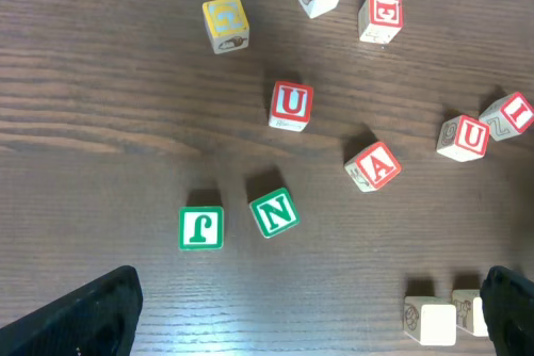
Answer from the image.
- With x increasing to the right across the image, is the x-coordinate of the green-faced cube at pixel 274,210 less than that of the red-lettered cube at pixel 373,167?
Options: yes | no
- yes
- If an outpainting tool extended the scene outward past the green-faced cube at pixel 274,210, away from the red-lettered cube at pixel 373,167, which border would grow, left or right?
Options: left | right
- left
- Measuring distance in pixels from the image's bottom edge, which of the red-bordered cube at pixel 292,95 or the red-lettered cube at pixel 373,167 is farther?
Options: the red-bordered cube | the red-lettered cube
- the red-bordered cube
